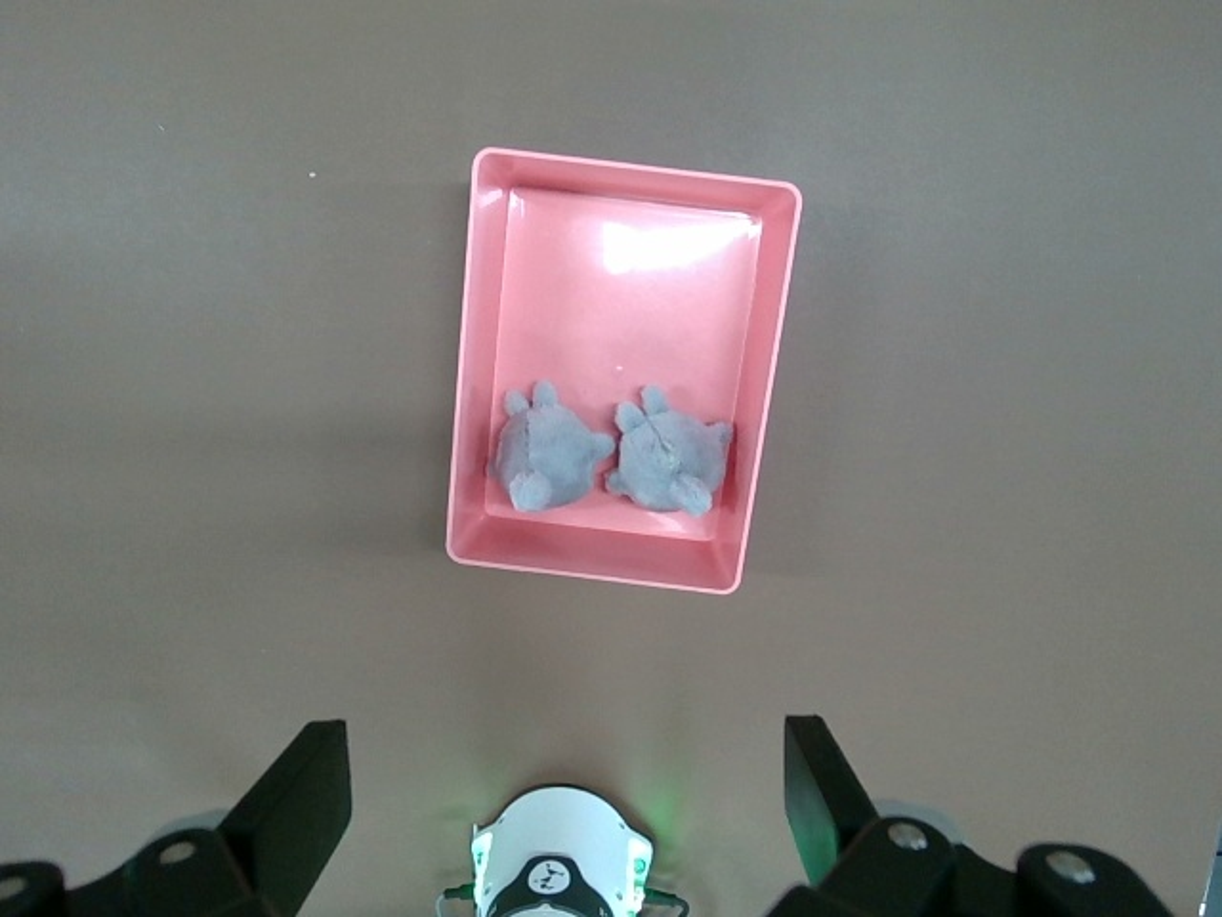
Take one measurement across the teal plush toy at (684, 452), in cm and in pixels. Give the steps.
Physical span: about 9.2 cm
Edge pixels: (620, 442), (724, 459)
Span in pixels = sqrt((724 - 620)^2 + (459 - 442)^2) = 105 px
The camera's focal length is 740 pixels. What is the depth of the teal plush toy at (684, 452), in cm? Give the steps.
Depth = focal length * physical span / span in pixels = 740 * 9.2 / 105 = 64.8 cm
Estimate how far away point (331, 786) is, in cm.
14.1
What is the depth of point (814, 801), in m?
0.125
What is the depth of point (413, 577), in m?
0.715
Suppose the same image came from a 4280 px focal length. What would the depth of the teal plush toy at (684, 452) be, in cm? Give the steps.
Depth = focal length * physical span / span in pixels = 4280 * 9.2 / 105 = 375.0 cm
